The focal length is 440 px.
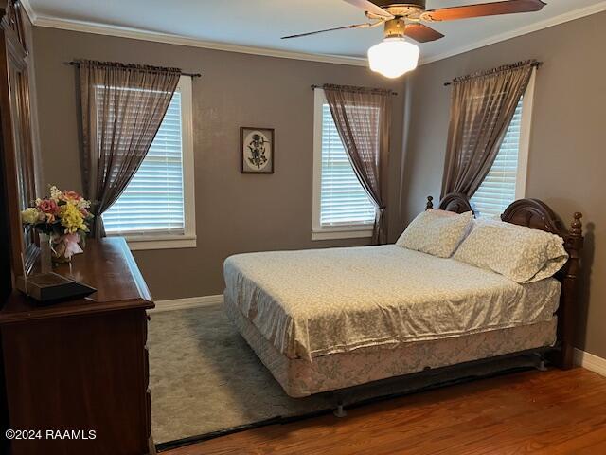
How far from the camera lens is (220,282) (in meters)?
4.71

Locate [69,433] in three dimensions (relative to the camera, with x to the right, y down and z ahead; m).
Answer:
(-0.95, 0.84, 1.80)

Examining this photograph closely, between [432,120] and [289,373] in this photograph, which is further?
[432,120]

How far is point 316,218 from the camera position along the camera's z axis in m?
5.04

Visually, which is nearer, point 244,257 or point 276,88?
point 244,257

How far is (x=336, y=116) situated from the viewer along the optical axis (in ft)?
15.9

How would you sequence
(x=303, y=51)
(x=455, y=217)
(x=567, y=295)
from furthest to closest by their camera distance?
(x=303, y=51) → (x=455, y=217) → (x=567, y=295)

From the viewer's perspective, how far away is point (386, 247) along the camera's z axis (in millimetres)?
4254

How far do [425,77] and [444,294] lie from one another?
9.75ft

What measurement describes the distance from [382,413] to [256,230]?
2536 millimetres

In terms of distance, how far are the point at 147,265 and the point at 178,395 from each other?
5.93 ft

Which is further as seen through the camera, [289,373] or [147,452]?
[289,373]

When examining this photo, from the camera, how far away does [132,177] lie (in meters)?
4.12

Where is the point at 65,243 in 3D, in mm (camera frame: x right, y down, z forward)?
(-1295, 85, 2428)

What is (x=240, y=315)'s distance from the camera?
3463 millimetres

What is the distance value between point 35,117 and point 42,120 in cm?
30

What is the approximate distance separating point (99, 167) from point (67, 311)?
257 centimetres

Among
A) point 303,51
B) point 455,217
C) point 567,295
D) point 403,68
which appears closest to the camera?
point 403,68

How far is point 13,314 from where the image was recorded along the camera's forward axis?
167 centimetres

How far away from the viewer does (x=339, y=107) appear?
4.85m

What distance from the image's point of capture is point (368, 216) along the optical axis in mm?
5281

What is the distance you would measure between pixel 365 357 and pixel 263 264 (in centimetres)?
112

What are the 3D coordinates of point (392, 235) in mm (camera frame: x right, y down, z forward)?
(1100, 99, 5465)
